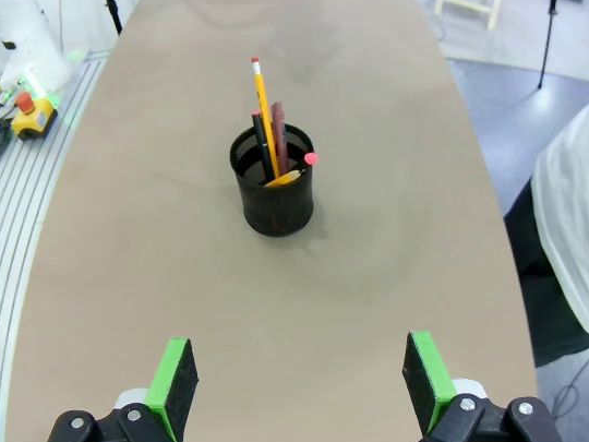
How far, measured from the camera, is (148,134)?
536 mm

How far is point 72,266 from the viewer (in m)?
0.434

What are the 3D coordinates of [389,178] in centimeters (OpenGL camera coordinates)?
(11.9, 5.3, -48.4)

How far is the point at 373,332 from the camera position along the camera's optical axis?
15.31 inches

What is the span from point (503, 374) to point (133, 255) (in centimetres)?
43.5

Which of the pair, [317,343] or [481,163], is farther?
[481,163]

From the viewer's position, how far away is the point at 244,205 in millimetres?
425

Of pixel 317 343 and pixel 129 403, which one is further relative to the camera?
pixel 317 343

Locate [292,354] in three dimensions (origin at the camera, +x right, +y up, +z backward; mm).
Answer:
(-2, -132, -380)

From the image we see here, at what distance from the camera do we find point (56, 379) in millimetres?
363

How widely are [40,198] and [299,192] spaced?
0.558 meters

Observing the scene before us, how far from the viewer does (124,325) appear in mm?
397

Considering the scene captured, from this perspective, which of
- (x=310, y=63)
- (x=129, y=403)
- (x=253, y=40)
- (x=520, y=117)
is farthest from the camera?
(x=520, y=117)

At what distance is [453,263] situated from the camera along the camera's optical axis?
423 mm

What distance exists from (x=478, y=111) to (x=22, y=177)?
6.454 ft

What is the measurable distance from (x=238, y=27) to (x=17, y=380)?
65.7 cm

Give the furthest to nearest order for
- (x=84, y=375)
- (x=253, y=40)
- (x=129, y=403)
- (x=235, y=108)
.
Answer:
(x=253, y=40) > (x=235, y=108) > (x=84, y=375) > (x=129, y=403)

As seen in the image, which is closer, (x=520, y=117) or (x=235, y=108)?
(x=235, y=108)

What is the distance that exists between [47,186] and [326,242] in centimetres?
57.1

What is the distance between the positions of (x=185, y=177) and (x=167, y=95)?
0.565 feet

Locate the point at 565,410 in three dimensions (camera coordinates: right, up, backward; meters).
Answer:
(0.916, -0.630, -1.001)

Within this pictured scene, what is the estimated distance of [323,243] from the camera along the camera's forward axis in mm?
441

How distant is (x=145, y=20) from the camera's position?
0.705 m
